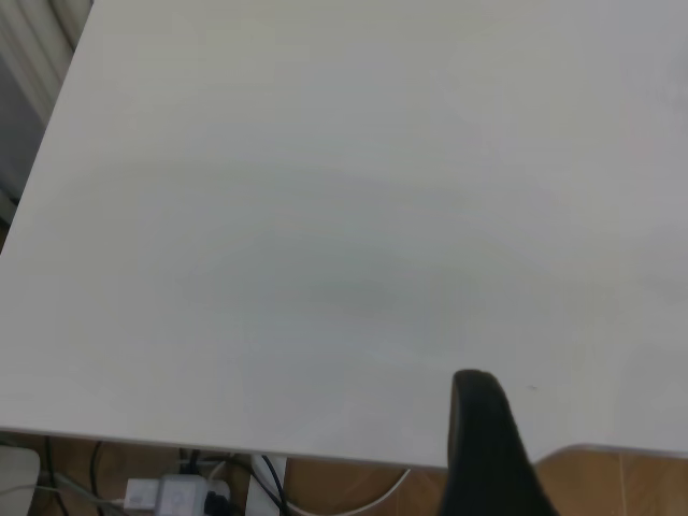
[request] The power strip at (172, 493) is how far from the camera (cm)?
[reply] Roughly 134 cm from the viewpoint.
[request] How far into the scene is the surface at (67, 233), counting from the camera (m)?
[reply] Estimated at 0.54 m.
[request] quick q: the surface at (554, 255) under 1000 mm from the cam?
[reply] yes
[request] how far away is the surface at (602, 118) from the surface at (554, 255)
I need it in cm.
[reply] I'd say 15 cm.
